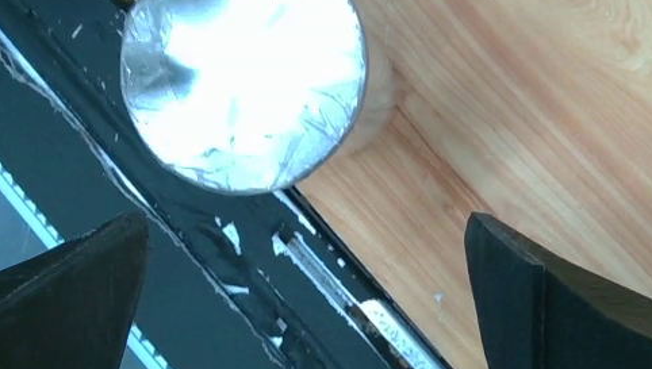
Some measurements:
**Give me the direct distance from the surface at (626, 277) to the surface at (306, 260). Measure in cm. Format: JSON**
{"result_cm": 16.0}

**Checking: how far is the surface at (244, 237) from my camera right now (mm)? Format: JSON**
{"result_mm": 321}

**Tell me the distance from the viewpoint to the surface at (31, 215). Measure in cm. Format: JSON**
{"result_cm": 34.1}

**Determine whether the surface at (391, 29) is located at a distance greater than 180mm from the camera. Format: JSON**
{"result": true}

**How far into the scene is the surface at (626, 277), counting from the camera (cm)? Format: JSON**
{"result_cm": 28.5}

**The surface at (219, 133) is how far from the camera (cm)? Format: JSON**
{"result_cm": 15.4}

